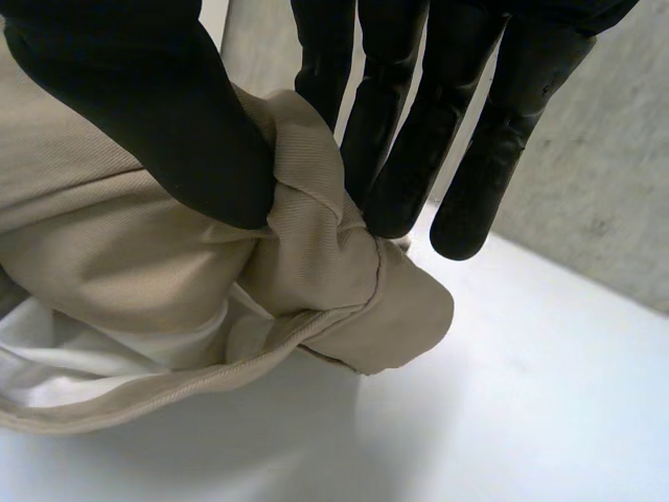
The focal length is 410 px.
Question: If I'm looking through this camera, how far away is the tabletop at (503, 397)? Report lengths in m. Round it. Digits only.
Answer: 0.36

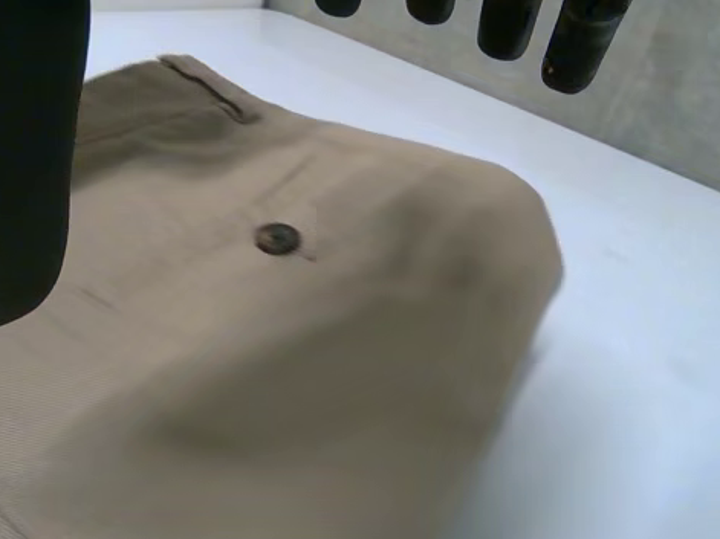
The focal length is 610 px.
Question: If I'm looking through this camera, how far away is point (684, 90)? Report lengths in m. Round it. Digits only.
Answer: 0.62

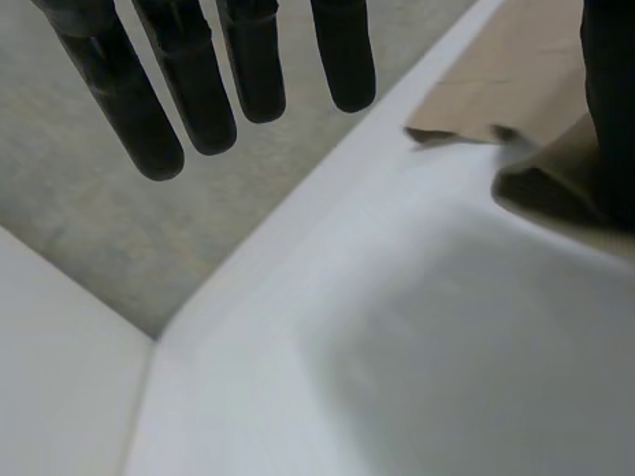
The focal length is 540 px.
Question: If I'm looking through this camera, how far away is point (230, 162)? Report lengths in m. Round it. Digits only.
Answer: 0.53

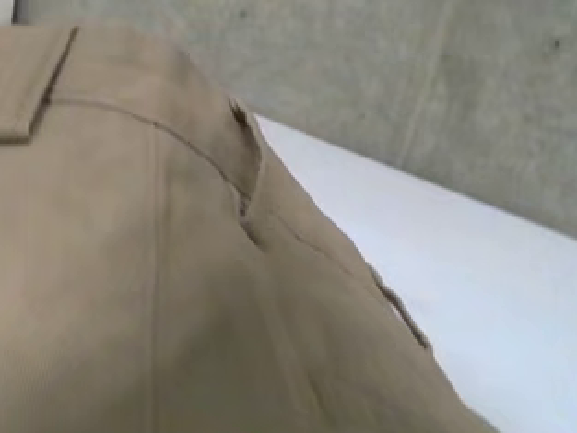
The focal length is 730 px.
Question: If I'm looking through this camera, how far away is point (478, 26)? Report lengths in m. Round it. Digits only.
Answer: 0.66

